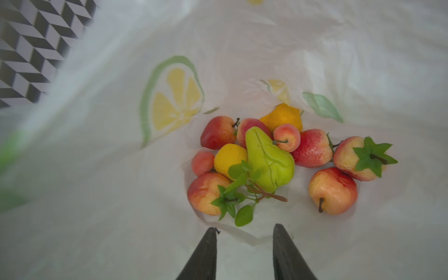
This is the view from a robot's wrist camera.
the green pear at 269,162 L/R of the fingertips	Right.
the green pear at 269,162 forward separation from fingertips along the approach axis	4 inches.
